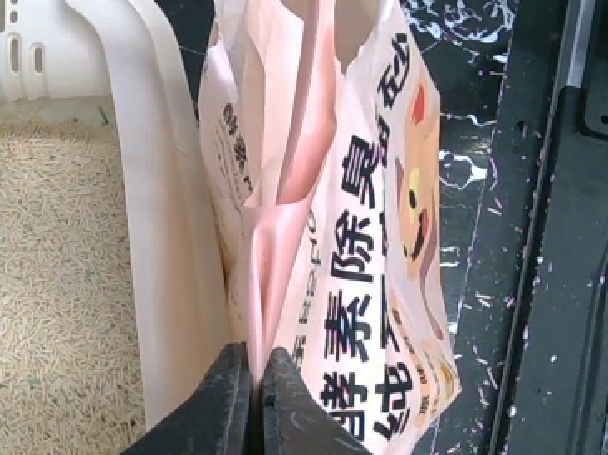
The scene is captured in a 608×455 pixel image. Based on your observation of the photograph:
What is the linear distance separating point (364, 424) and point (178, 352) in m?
0.09

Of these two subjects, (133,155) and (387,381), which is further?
(133,155)

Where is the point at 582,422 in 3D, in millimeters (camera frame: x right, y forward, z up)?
(176, 411, -124)

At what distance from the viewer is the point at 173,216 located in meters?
0.29

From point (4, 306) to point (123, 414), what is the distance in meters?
0.10

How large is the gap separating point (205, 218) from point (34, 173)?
139mm

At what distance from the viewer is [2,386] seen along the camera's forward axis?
35.6 cm

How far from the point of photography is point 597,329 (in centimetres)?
42.5

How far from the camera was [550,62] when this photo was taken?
481mm

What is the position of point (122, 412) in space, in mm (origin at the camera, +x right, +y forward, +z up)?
(-108, 369, -109)

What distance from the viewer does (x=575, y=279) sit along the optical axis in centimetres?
43.1

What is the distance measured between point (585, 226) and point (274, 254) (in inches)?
14.47

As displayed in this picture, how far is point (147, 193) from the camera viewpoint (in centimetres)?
28.1

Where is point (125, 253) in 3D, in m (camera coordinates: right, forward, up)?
(-0.110, 0.393, -0.016)

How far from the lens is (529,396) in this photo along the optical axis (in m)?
0.41

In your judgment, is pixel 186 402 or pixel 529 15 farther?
pixel 529 15

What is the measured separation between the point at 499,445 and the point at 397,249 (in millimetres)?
225

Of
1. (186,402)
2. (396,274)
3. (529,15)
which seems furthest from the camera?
(529,15)

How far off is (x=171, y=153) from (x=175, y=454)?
24.4 centimetres

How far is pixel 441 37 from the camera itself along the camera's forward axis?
461mm

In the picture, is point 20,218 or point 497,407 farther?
point 497,407

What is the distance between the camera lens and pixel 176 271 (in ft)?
0.92

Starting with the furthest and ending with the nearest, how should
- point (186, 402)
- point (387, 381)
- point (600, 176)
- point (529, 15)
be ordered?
point (529, 15) → point (600, 176) → point (387, 381) → point (186, 402)
